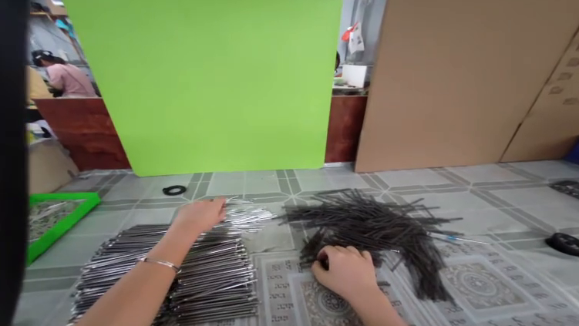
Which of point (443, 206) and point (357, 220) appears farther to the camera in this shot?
point (443, 206)

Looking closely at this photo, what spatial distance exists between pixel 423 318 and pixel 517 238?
0.372 meters

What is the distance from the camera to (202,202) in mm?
438

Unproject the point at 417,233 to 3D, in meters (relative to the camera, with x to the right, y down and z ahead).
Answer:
(0.275, 0.199, 0.499)

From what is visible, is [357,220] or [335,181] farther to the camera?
[335,181]

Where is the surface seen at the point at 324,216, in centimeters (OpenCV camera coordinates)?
(8.2, 16.6, 54.5)

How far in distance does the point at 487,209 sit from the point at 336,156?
46.7cm

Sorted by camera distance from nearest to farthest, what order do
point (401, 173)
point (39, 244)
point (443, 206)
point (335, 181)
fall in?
point (39, 244), point (443, 206), point (335, 181), point (401, 173)

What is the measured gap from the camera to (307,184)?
733 millimetres

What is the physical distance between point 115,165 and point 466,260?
984 mm

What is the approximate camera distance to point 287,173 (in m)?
0.811

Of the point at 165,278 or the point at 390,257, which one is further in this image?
the point at 390,257

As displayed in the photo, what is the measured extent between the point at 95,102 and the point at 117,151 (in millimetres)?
178

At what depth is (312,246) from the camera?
45.3 cm

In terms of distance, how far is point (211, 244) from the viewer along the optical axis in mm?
453

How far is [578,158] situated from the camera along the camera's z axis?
1023mm

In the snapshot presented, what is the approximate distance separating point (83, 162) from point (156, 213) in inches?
17.36

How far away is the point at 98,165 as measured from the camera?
78.0cm

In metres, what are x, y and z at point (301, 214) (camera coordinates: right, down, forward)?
(0.030, 0.160, 0.556)

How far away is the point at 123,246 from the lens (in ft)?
1.344

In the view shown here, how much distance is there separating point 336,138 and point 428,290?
602 millimetres

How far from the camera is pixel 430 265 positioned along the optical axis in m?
0.415

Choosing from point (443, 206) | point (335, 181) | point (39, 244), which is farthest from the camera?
point (335, 181)
